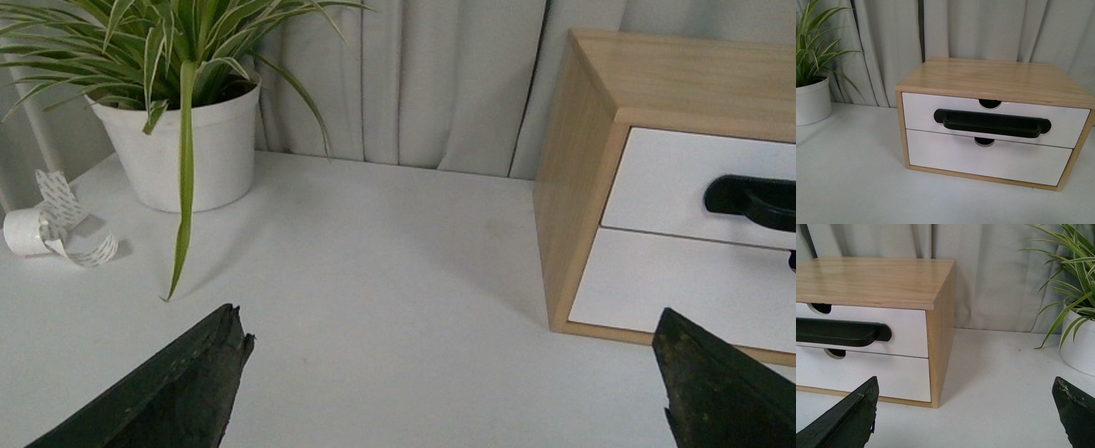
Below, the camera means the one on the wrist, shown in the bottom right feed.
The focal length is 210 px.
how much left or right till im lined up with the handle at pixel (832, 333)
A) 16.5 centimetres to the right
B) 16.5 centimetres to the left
B)
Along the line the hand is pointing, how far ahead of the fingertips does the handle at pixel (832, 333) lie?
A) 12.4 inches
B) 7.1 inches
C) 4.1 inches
B)
